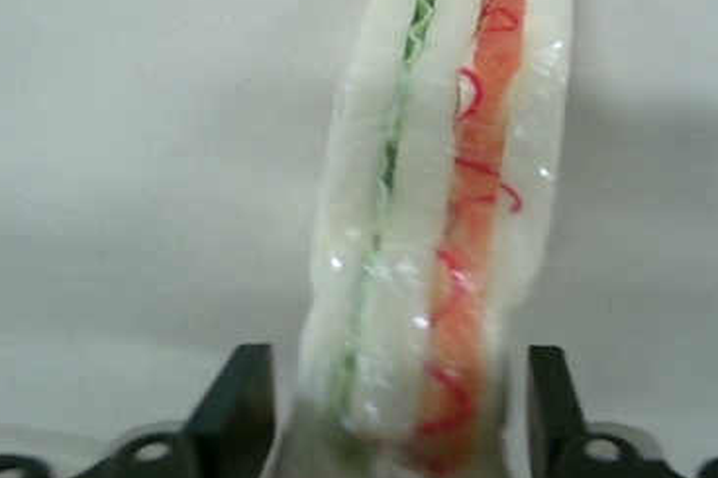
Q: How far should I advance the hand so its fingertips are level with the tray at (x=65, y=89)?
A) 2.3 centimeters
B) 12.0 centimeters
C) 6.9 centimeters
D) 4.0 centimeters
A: C
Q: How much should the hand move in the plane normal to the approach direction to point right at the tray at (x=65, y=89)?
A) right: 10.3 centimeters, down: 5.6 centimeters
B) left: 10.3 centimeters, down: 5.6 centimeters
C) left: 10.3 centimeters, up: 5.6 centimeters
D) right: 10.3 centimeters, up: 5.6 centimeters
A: C
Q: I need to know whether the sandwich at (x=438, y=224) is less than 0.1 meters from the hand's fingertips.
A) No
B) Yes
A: B
